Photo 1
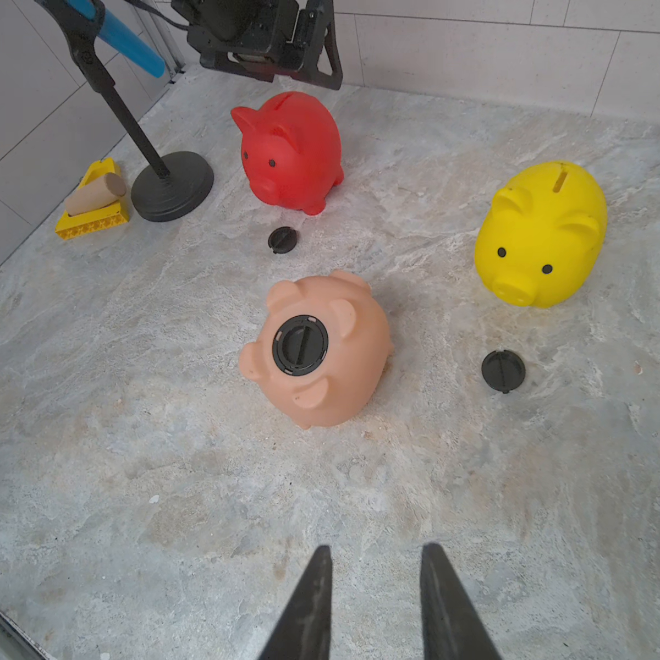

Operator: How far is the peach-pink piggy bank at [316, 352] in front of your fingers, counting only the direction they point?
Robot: approx. 17.8 cm
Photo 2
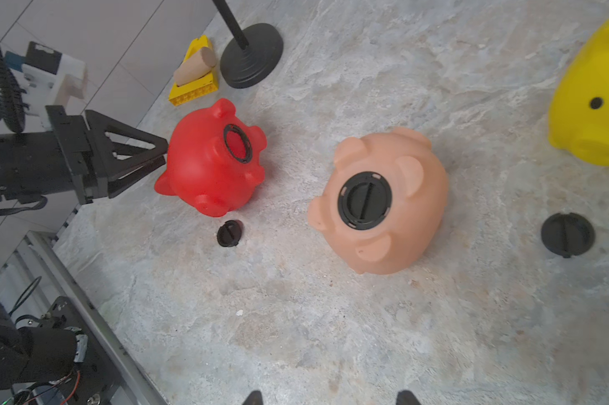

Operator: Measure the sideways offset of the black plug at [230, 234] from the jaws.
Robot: left: 13.2 cm
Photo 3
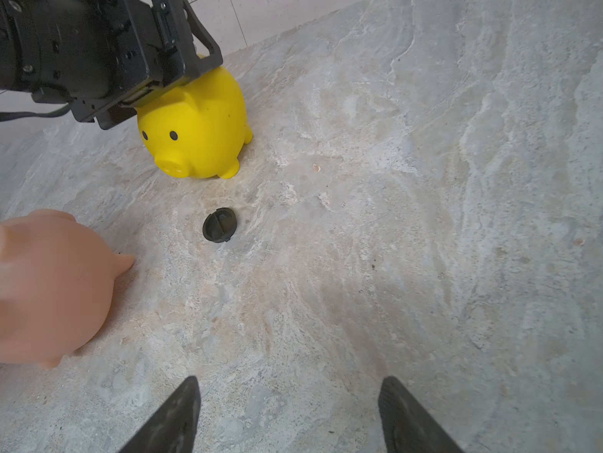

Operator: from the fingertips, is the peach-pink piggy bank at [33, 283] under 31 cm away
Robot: yes
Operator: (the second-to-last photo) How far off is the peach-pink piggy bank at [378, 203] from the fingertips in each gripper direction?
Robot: right: 3.7 cm; up: 1.6 cm; forward: 14.6 cm
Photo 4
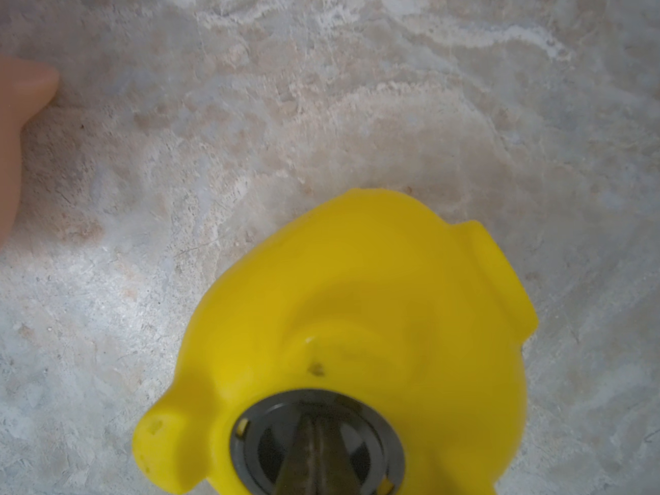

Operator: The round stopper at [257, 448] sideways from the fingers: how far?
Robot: left: 1.6 cm
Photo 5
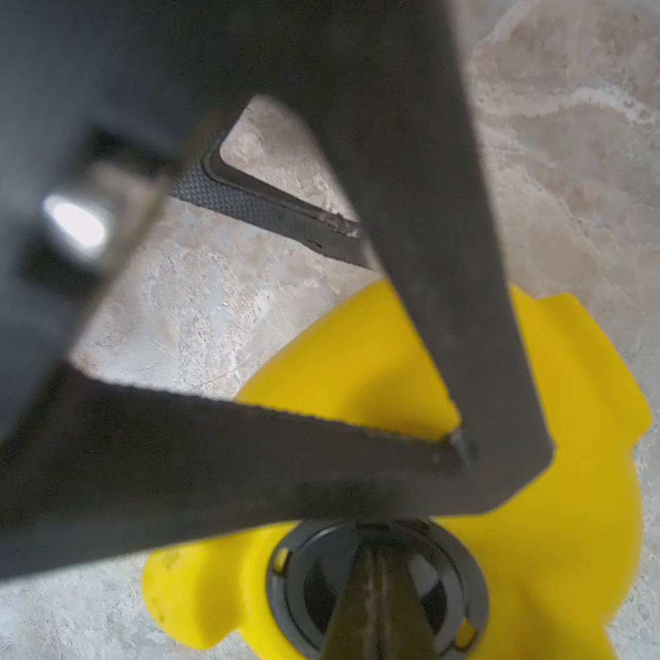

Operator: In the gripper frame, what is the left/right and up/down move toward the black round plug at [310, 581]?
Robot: left: 1.4 cm; down: 0.2 cm
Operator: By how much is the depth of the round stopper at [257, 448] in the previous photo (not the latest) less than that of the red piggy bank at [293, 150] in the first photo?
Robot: 29.5 cm
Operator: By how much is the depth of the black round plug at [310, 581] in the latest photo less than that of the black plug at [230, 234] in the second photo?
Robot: 27.9 cm
